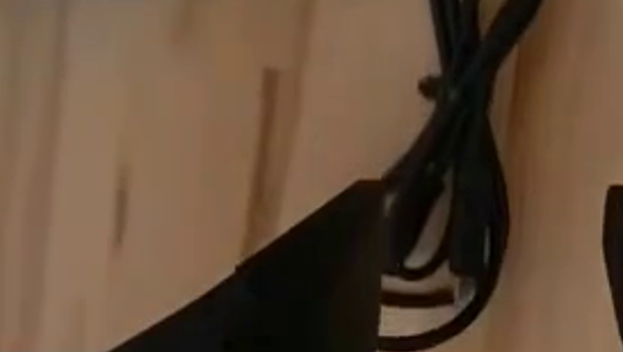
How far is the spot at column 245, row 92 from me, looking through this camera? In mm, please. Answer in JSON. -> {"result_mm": 211}
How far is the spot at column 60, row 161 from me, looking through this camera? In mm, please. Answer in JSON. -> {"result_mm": 232}
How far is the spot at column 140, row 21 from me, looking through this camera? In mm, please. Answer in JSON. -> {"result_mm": 215}
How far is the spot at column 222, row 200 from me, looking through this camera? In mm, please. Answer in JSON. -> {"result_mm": 220}
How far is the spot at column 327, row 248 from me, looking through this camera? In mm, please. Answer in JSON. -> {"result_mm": 83}
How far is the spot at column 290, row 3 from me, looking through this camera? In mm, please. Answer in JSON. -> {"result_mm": 201}
